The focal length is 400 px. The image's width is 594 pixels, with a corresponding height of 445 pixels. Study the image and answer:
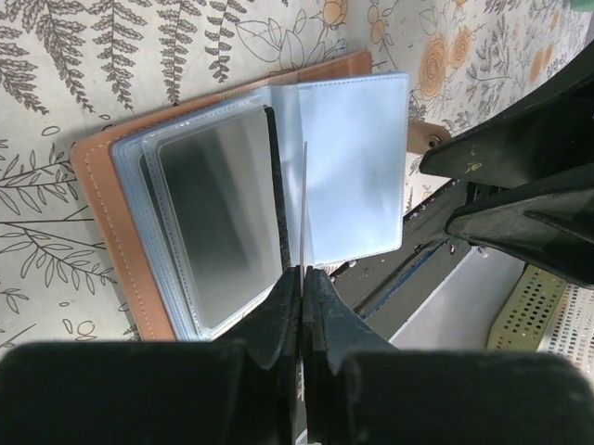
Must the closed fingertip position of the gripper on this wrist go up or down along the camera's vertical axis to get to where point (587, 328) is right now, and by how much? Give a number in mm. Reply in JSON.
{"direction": "down", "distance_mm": 170}

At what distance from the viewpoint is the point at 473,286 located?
545 millimetres

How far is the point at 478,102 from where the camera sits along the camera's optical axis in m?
0.356

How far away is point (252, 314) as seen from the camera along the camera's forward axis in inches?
3.76

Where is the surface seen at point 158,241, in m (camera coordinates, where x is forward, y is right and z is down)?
(0.148, -0.051, 0.007)

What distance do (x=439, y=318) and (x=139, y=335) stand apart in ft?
1.294

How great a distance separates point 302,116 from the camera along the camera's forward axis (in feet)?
0.570

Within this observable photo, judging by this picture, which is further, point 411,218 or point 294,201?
point 411,218

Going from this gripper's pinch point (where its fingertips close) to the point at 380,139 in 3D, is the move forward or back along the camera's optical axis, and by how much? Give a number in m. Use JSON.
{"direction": "forward", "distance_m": 0.041}

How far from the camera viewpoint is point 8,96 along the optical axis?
0.362ft

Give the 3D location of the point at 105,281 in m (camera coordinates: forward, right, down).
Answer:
(0.148, -0.070, 0.022)

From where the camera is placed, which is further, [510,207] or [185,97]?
[510,207]

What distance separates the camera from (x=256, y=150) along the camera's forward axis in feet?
0.531

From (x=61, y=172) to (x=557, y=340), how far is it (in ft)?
2.631

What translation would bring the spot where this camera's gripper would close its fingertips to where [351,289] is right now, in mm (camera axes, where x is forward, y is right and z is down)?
(141, 37, 29)

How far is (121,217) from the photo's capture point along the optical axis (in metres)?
0.136

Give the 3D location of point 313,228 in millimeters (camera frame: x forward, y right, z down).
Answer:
(202, 8, 3)

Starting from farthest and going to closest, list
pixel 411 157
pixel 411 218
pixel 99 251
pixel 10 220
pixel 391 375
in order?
1. pixel 411 218
2. pixel 411 157
3. pixel 99 251
4. pixel 10 220
5. pixel 391 375

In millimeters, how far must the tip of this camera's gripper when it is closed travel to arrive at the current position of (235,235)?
39

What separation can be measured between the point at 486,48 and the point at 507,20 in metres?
0.040

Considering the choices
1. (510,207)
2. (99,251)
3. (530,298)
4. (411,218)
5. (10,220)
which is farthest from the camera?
(530,298)

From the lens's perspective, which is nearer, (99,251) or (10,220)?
(10,220)

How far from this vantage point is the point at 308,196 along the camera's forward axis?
193 millimetres

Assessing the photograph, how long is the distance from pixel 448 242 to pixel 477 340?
387mm

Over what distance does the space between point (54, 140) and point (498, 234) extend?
0.181 meters

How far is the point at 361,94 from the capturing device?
0.177m
